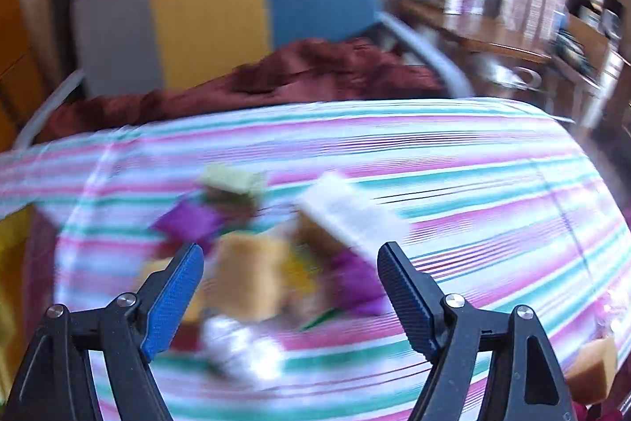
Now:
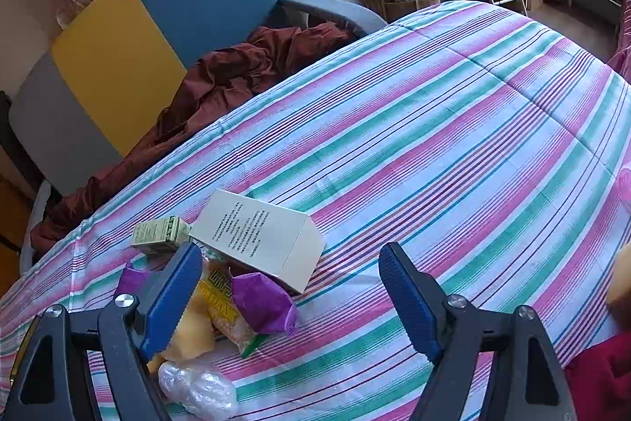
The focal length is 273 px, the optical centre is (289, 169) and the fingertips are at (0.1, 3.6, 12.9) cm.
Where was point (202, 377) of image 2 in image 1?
[256, 341]
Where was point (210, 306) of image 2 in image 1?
[287, 273]
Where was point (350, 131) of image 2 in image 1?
[433, 173]
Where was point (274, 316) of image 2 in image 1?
[367, 300]
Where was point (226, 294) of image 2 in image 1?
[308, 267]
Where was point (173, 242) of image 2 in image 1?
[251, 198]
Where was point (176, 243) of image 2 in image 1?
[252, 201]
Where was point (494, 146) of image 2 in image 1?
[529, 235]
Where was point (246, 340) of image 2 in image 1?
[313, 314]
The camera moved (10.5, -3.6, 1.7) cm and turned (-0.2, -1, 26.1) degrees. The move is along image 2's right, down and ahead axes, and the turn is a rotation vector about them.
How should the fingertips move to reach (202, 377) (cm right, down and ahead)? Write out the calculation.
Match in image 1: (256, 341)
Lens distortion: too large to triangulate
Depth by eye ≈ 15.4 cm
Right of the camera ≈ -6.6 cm
Down from the camera ≈ 15.7 cm
From the fingertips = (right, down, depth) − fingertips = (-6.6, 15.7, 15.4) − (0.1, 3.6, 12.9) = (-6.7, 12.1, 2.5) cm
Between the fingers? no
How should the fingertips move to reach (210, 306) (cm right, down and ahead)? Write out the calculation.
Match in image 1: (287, 273)
Lens distortion: too large to triangulate
Depth by eye ≈ 20.2 cm
Right of the camera ≈ -6.7 cm
Down from the camera ≈ 11.5 cm
From the fingertips = (right, down, depth) − fingertips = (-6.7, 11.5, 20.2) − (0.1, 3.6, 12.9) = (-6.8, 7.9, 7.3) cm
Between the fingers? no
